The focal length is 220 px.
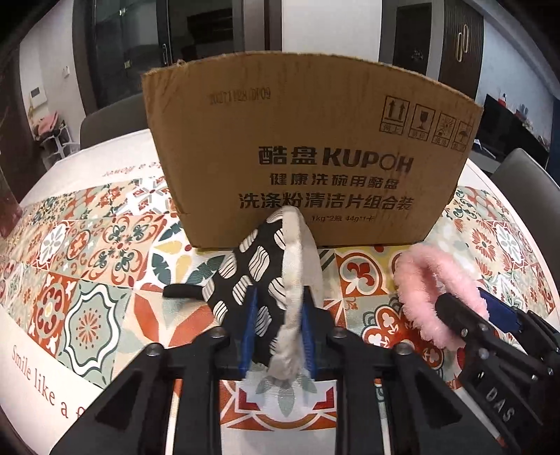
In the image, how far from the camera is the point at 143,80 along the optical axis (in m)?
0.08

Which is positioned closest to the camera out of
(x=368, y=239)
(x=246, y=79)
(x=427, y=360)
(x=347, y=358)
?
(x=347, y=358)

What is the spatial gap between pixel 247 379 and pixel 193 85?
0.581ft

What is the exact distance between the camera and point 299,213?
0.14 metres

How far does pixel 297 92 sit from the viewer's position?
92 mm

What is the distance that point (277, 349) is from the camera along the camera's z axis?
3.81 inches

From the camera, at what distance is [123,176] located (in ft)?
0.99

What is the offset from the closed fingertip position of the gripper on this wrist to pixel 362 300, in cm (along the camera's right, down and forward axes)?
(6.7, 1.5, 2.5)

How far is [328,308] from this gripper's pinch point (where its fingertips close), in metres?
0.05

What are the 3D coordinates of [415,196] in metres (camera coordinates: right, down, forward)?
(0.108, -0.032, 0.141)

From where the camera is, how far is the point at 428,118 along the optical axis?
93mm

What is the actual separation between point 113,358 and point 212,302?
0.345ft

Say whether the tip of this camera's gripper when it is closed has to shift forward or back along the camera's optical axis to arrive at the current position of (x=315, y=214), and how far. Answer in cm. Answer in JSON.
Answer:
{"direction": "forward", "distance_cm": 2.5}

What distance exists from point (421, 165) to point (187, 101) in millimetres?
152

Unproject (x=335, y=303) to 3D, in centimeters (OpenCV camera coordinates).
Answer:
(4.4, 5.0, 15.6)

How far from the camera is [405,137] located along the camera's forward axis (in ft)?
0.35

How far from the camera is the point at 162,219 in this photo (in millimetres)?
221

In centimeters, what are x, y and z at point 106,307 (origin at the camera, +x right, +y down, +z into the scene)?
(-15.9, 6.4, 14.6)

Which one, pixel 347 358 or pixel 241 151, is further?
pixel 241 151

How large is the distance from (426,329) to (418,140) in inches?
4.83

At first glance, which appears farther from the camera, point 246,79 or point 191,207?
point 191,207

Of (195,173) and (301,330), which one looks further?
(195,173)

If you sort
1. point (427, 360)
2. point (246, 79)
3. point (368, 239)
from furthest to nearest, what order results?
point (368, 239) → point (427, 360) → point (246, 79)

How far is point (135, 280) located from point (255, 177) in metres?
0.15

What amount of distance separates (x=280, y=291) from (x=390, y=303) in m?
0.10

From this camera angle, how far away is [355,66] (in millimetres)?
78

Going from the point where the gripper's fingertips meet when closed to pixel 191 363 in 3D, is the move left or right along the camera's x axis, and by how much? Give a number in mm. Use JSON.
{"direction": "left", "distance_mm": 28}
